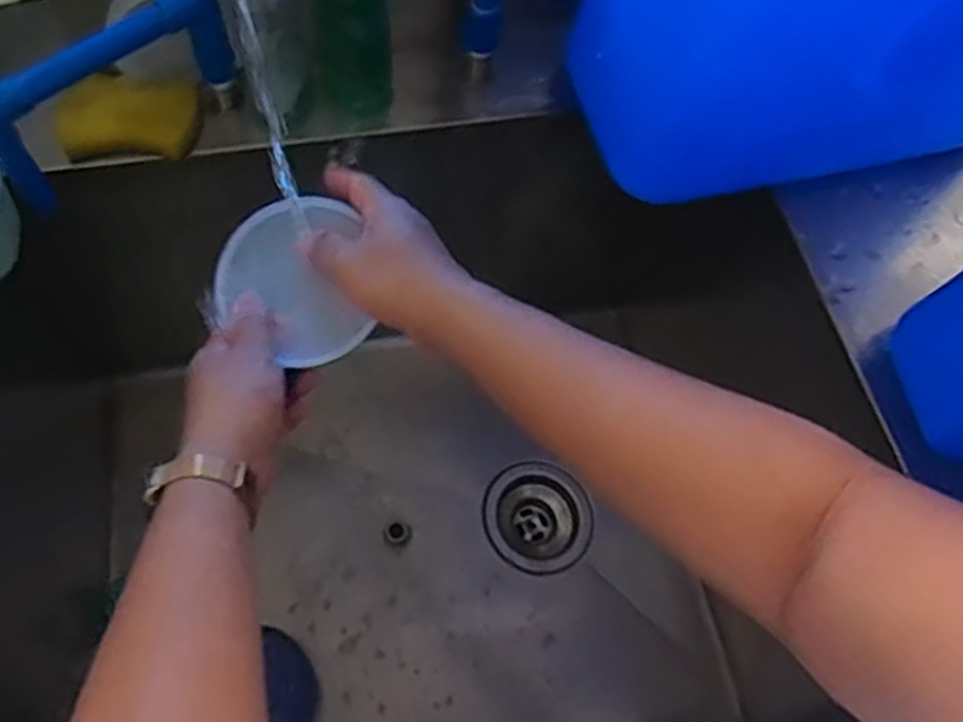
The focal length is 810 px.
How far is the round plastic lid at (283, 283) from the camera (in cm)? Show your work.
Endpoints: (303, 195), (303, 369)
True size ≈ 11.1 cm
Size in pixels = 369 − 195 = 174 px
Distance from the camera = focal length × true size / size in pixels = 810 × 11.1 / 174 = 51.7 cm
